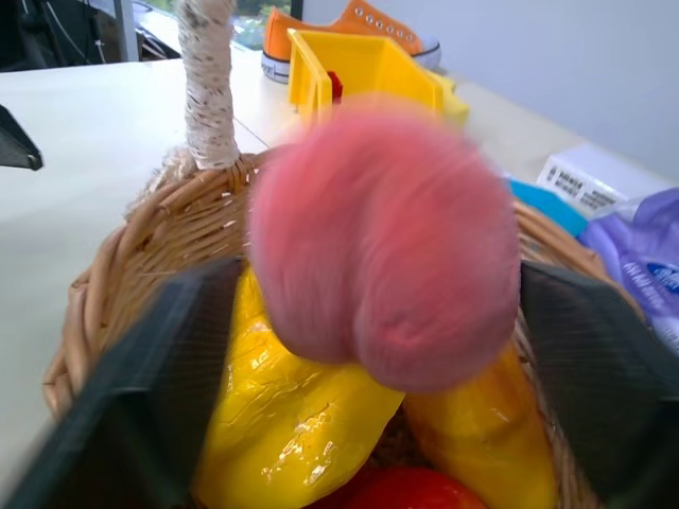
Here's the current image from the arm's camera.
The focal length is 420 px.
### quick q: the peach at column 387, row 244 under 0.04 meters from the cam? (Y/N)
N

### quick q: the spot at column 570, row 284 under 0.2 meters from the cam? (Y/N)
Y

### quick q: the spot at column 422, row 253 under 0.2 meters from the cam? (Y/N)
Y

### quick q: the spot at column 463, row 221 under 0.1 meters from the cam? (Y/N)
Y

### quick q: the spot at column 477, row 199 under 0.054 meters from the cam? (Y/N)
N

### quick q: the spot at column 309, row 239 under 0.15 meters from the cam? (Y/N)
Y

